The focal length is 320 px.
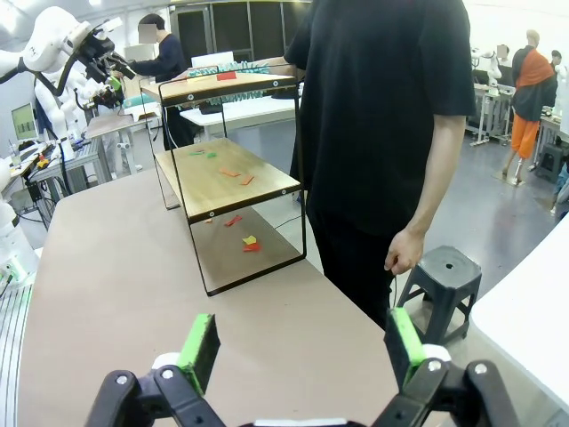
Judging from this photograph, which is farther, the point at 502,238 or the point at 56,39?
the point at 502,238

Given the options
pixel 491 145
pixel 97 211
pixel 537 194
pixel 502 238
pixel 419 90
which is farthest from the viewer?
pixel 491 145

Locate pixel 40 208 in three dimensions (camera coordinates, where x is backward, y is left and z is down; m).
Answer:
(-1.898, 1.817, -0.095)

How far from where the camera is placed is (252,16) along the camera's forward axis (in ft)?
20.477

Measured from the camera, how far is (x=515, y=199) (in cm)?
237.1

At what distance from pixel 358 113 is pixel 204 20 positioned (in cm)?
705.1

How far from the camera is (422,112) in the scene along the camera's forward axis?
0.523 meters

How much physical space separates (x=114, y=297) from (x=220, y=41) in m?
7.099

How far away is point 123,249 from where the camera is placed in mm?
705

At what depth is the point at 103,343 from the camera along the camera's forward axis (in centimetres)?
46.0

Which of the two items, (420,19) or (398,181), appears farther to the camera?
(398,181)

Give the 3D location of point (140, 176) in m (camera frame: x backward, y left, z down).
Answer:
(-1.116, 0.543, -0.168)

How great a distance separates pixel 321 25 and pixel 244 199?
0.412 meters

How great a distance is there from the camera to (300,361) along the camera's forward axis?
42.8cm

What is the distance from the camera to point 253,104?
2284 mm

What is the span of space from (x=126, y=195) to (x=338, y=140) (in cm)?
72.4

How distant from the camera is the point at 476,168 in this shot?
2984 mm

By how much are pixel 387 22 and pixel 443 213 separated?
2130 mm

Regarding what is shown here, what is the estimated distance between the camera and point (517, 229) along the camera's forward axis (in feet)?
6.577

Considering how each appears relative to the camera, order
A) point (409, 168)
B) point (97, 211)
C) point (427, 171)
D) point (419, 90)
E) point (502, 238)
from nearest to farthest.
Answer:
point (419, 90), point (427, 171), point (409, 168), point (97, 211), point (502, 238)

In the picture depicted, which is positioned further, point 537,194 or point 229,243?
point 537,194

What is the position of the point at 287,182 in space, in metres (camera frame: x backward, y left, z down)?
(-0.559, -0.005, -0.067)

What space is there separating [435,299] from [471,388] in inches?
49.50
